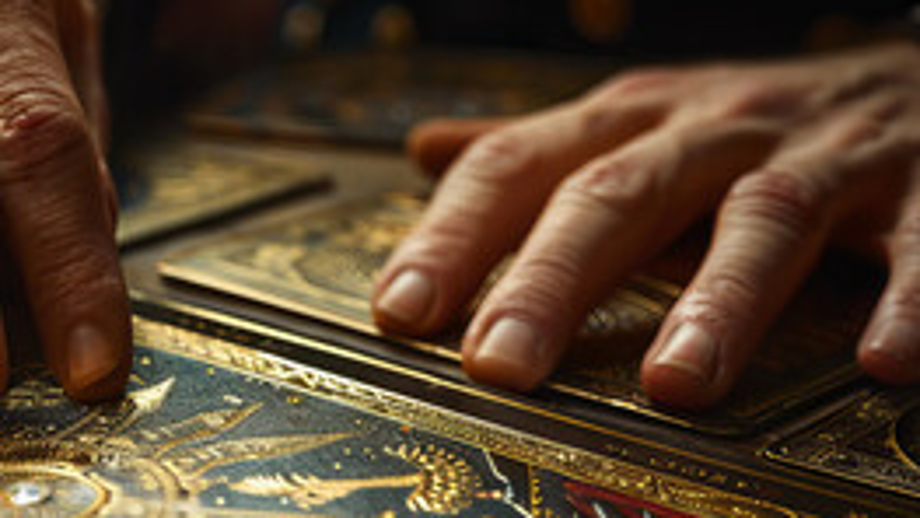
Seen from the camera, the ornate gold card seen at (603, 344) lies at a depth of 33.7 centimetres.
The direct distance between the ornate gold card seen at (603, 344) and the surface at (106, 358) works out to 8.9 centimetres.
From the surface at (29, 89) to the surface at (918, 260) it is 16.0 centimetres.
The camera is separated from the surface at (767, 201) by 35.3 centimetres.
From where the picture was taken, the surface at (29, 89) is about 33.0 centimetres away.
